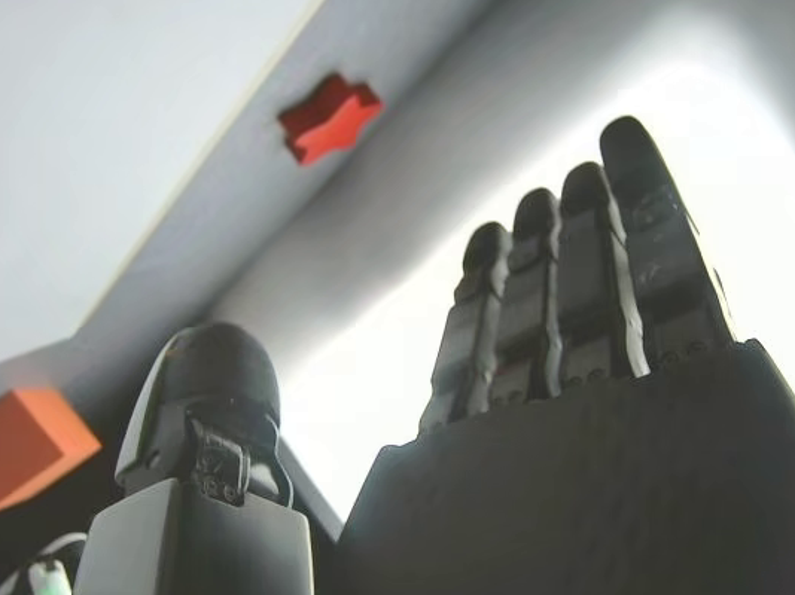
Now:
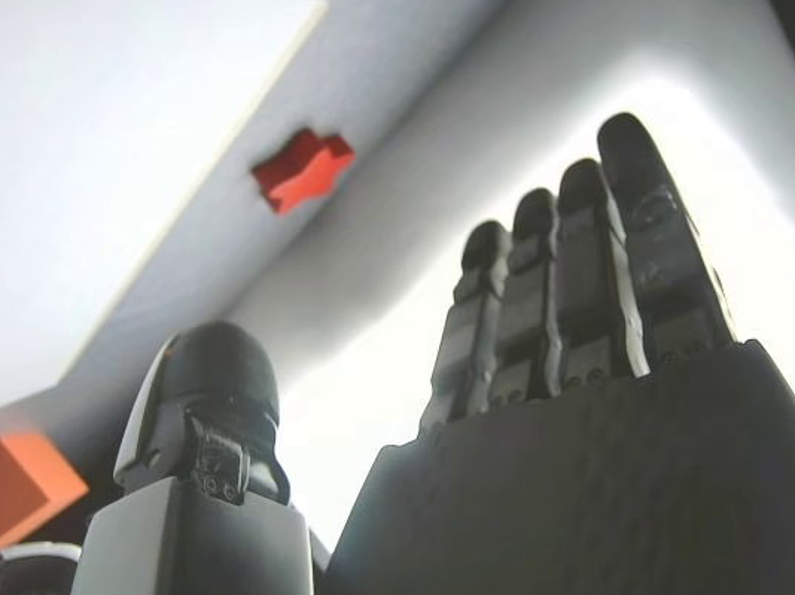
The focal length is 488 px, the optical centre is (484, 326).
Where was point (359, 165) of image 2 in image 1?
[384, 118]
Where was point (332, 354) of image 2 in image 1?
[347, 319]
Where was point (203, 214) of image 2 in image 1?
[226, 163]
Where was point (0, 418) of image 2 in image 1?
[13, 370]
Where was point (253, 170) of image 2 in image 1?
[280, 116]
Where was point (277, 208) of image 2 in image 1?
[301, 160]
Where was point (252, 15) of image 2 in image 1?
out of view
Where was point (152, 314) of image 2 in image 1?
[169, 269]
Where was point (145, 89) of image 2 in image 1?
[182, 12]
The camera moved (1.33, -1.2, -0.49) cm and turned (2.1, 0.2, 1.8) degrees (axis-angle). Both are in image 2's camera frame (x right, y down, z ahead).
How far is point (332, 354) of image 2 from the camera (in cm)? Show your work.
In image 1: (347, 319)
Lens distortion: small
Without the rotation = (347, 319) rotated by (-2.1, -0.2, -1.8) degrees = (345, 341)
Parallax in x = 345 - 332 = 13 px
Pixels from centre = 345 - 484 = -139 px
Depth = (focal length * move right - pixels from centre * move ahead) / parallax = (488 * 1.33 - (-139) * (-0.49)) / 13 = (649.04 - 68.11) / 13 = 580.93 / 13 = 44.7 cm
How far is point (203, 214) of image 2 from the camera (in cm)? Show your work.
In image 1: (226, 163)
Lens distortion: small
Without the rotation = (226, 163) rotated by (-2.1, -0.2, -1.8) degrees = (222, 190)
Parallax in y = 190 - 214 = -24 px
Pixels from centre = 190 - 326 = -136 px
Depth = (focal length * move down - pixels from centre * move ahead) / parallax = (488 * (-1.2) - (-136) * (-0.49)) / (-24) = (-585.6 - 66.64) / (-24) = -652.24 / (-24) = 27.2 cm
